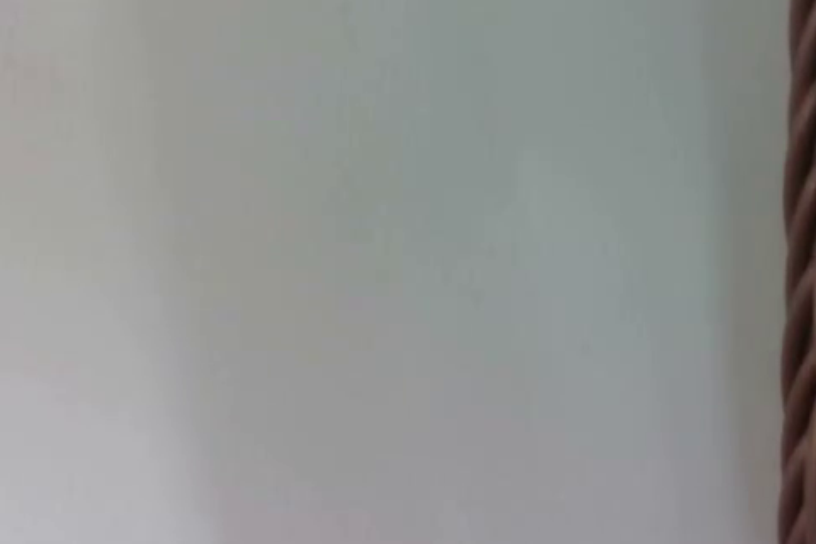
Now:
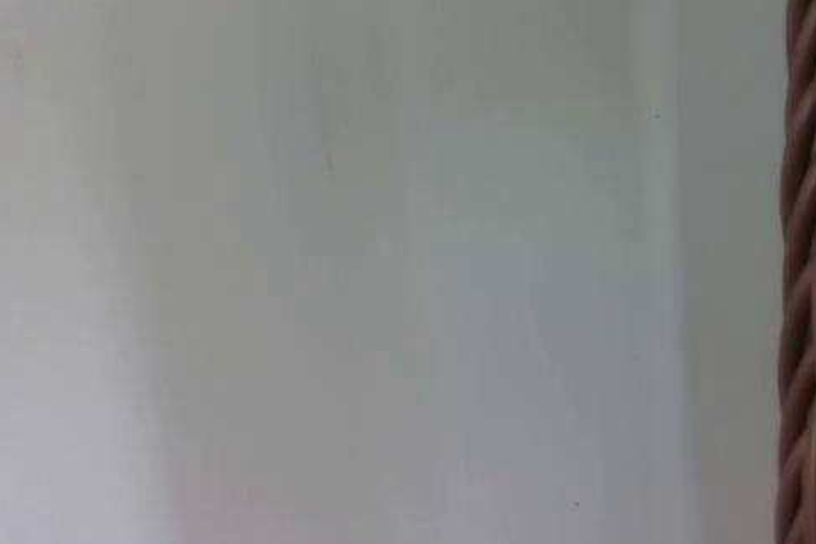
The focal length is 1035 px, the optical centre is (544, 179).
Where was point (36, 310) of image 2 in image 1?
[127, 192]
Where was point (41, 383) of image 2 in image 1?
[131, 249]
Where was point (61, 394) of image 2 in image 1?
[147, 258]
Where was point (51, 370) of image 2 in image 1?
[139, 239]
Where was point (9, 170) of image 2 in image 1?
[105, 84]
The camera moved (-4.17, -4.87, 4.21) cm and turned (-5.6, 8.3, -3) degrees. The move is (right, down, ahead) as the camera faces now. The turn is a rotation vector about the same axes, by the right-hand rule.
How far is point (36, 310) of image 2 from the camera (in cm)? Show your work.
Match in image 1: (127, 192)
Lens distortion: small
Corrected for the turn = (127, 192) rotated by (5.6, -8.3, 3) degrees = (-59, 60)
Disparity in y = 60 - 310 = -250 px
Pixels from centre = 60 - 179 = -119 px
Depth = (focal length × move down - pixels from centre × move ahead) / disparity = (1035 × (-4.87) - (-119) × 4.21) / (-250) = (-5040.45 - (-500.99)) / (-250) = -4539.46 / (-250) = 18.2 cm
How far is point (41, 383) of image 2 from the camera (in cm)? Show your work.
Match in image 1: (131, 249)
Lens distortion: small
Corrected for the turn = (131, 249) rotated by (5.6, -8.3, 3) degrees = (-55, 122)
Disparity in y = 122 - 383 = -261 px
Pixels from centre = 122 - 179 = -57 px
Depth = (focal length × move down - pixels from centre × move ahead) / disparity = (1035 × (-4.87) - (-57) × 4.21) / (-261) = (-5040.45 - (-239.97)) / (-261) = -4800.48 / (-261) = 18.4 cm
